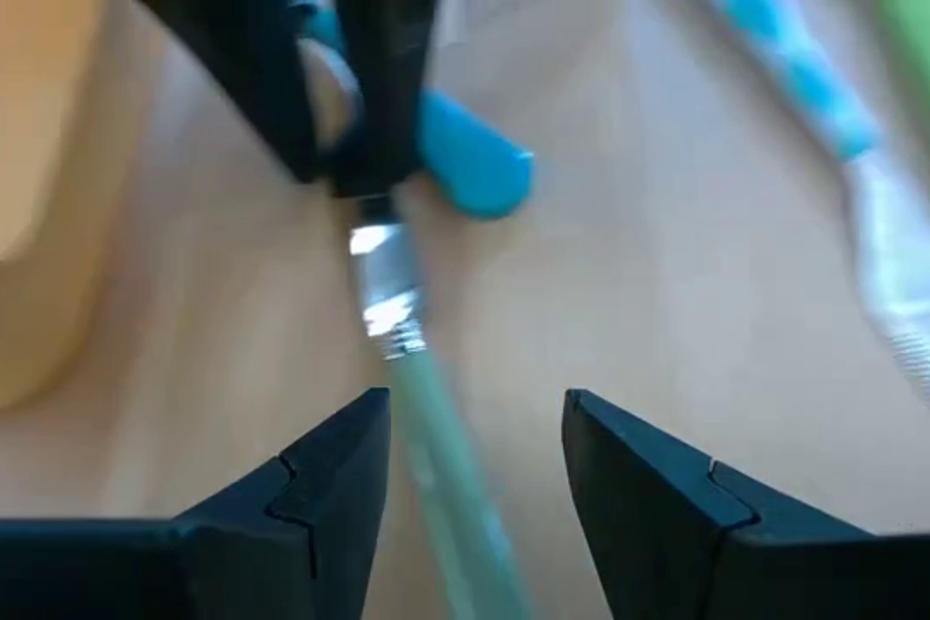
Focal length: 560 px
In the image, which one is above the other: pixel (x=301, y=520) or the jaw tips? The jaw tips
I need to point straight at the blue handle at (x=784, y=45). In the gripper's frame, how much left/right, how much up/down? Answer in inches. Right 3.3 inches, up 2.8 inches
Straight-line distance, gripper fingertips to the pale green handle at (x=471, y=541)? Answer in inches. 1.2 inches
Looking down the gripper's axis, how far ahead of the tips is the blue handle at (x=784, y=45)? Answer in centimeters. 6.1 centimeters
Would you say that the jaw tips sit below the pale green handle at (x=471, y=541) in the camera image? No
